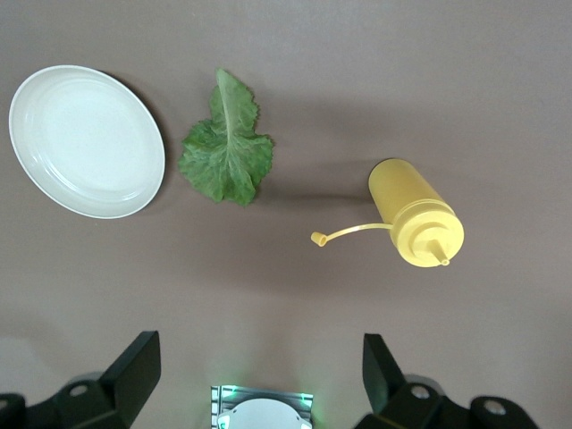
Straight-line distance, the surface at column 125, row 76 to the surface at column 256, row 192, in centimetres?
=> Approx. 21.8 centimetres
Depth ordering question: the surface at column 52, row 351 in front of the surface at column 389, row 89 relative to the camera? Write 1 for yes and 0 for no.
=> 0
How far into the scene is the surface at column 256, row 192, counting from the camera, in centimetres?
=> Approx. 48.5 centimetres
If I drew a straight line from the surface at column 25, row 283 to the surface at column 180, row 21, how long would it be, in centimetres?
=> Approx. 49.5 centimetres
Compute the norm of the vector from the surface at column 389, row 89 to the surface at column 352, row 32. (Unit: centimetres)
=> Approx. 7.9 centimetres
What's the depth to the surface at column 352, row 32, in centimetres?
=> Approx. 39.2 centimetres
